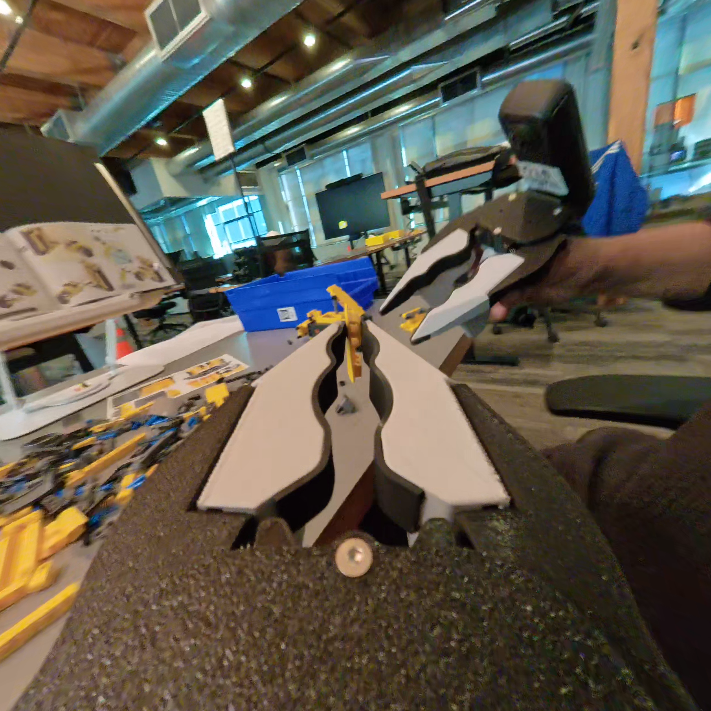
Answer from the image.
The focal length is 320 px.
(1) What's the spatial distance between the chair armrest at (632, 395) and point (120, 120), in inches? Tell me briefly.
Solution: The chair armrest at (632, 395) and point (120, 120) are 202.3 inches apart.
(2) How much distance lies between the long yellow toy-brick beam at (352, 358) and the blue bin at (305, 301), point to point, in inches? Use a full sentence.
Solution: The estimated distance from the blue bin at (305, 301) to the long yellow toy-brick beam at (352, 358) is 20.7 inches.
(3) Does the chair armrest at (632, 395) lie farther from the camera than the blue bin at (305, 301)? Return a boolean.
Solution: false
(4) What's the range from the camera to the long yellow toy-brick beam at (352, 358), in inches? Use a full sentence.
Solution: In this image, the depth of the long yellow toy-brick beam at (352, 358) is roughly 5.8 inches.
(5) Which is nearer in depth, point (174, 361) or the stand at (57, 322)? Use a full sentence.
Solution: For point (174, 361) versus the stand at (57, 322), closer to the camera is the stand at (57, 322).
